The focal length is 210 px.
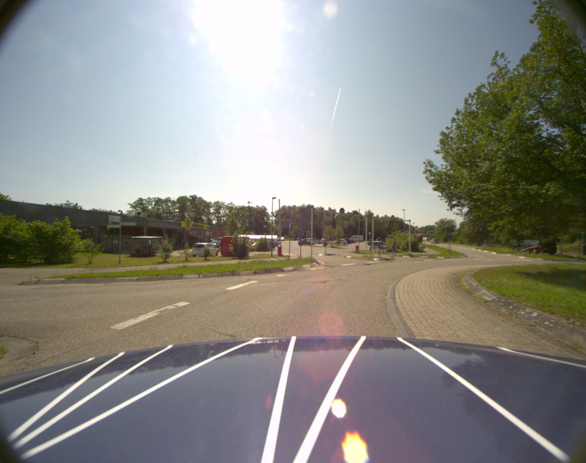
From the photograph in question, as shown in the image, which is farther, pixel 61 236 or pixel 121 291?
pixel 61 236

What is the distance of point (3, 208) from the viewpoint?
83.9ft

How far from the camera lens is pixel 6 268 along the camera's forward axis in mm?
12091

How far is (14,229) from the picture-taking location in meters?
13.4

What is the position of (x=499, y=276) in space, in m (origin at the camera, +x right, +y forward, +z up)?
(8.15, 8.18, -1.71)

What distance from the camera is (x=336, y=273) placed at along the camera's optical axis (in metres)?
10.5

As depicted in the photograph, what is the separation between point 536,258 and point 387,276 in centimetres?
2124

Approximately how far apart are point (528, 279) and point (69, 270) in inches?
870

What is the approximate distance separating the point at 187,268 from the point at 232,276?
14.7ft

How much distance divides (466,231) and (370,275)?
6166 cm

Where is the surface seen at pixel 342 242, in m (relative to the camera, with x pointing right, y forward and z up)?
(13.06, 55.55, -2.18)

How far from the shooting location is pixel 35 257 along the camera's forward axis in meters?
13.6

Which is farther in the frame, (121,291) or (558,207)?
(121,291)

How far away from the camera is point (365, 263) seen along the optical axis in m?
15.3

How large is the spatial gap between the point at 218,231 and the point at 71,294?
70583 mm

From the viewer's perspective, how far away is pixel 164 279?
27.5ft

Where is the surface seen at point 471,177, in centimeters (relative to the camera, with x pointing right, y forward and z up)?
(703, 816, 222)

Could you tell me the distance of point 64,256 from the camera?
14278 millimetres

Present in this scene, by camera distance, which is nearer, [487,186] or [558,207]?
[558,207]

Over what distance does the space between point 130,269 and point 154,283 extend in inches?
244

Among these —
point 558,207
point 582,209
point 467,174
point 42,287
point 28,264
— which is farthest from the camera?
point 28,264

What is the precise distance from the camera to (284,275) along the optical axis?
1003 centimetres

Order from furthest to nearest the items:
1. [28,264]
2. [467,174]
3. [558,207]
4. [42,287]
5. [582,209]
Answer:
1. [28,264]
2. [467,174]
3. [42,287]
4. [582,209]
5. [558,207]
